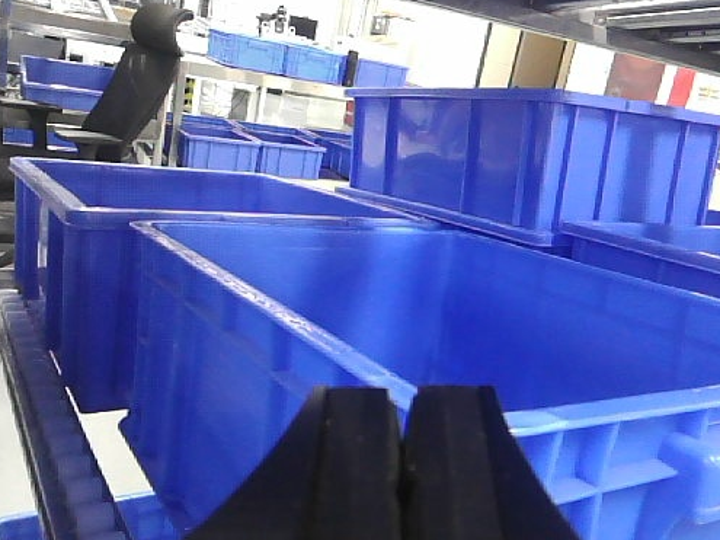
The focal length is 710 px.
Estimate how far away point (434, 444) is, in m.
0.096
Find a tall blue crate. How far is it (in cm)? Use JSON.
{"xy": [504, 162], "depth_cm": 86.7}
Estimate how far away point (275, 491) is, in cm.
8.6
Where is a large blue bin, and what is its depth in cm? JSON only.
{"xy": [691, 427], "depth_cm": 27.5}
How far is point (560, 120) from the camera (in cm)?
81.2
